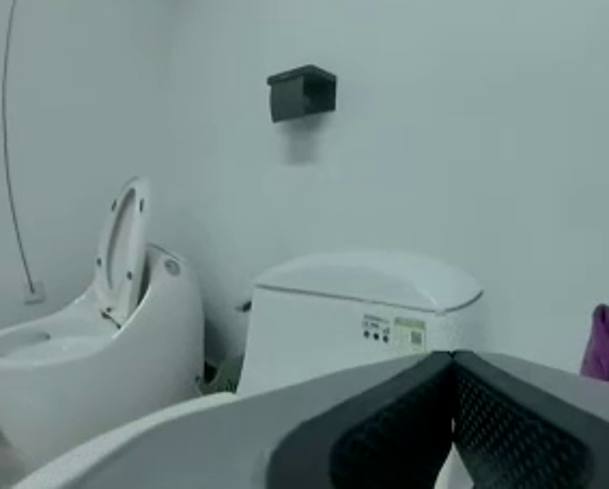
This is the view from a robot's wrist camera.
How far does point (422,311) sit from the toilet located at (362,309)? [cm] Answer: It comes to 9.9 centimetres.
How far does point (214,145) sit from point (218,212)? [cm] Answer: It comes to 25.5 centimetres.
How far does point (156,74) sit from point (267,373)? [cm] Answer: It comes to 160.1 centimetres.
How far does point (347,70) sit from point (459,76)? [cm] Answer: It comes to 33.4 centimetres.
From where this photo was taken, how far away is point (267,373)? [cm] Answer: 59.4 centimetres from the camera.
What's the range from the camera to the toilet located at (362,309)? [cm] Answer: 46.8 centimetres.
